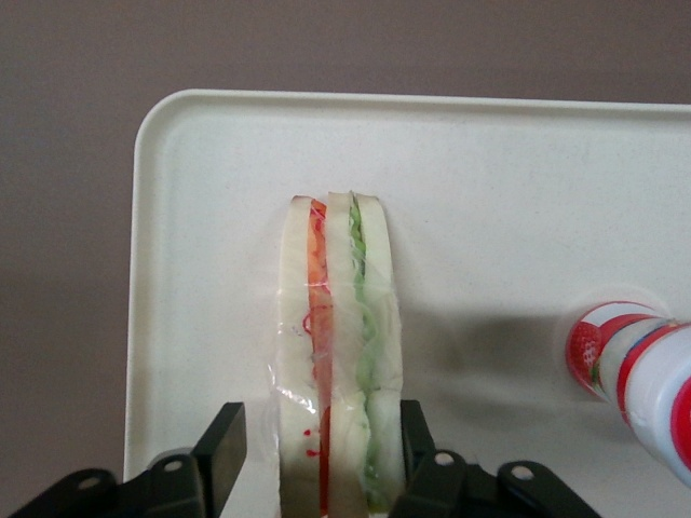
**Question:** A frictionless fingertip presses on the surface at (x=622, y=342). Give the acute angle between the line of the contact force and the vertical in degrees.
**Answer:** 88

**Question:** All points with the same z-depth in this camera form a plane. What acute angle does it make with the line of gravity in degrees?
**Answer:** 81

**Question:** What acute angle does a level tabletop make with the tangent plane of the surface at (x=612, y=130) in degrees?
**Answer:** 0

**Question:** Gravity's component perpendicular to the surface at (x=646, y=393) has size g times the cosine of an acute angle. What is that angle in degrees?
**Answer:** 87

